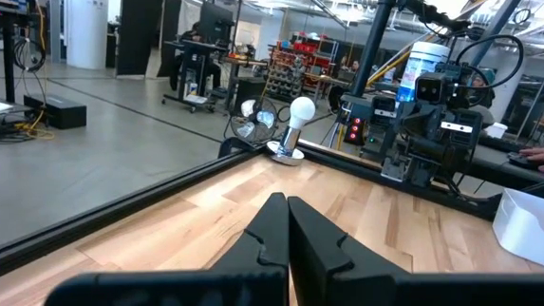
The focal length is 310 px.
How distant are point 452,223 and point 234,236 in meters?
0.351

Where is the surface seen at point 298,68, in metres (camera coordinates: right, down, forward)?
(0.316, -1.010, 3.716)

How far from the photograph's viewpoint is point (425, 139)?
1.944 feet

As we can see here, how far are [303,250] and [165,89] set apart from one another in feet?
12.473

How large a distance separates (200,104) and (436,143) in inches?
118.26

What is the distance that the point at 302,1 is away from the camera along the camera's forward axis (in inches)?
151.93

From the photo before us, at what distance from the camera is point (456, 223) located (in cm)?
48.5

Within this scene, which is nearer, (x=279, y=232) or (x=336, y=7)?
(x=279, y=232)

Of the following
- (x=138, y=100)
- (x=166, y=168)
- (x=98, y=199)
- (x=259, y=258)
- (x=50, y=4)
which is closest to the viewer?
(x=259, y=258)

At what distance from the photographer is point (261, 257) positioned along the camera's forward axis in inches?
2.50

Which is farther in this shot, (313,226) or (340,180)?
(340,180)

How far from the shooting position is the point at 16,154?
5.644 ft

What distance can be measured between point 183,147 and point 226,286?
7.643 ft

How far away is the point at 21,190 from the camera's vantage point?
56.82 inches

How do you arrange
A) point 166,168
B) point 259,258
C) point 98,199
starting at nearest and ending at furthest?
point 259,258
point 98,199
point 166,168

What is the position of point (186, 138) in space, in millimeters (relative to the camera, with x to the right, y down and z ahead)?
(-682, -117, 2429)

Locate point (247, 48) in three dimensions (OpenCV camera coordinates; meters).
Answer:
(-0.320, -1.336, 3.948)

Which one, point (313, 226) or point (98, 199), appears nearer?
point (313, 226)

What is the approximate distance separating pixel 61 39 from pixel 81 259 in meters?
4.574

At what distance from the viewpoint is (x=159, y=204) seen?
367 mm

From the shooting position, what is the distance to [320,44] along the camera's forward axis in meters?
3.795

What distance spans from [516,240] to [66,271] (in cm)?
55.1

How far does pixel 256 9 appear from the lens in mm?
4034
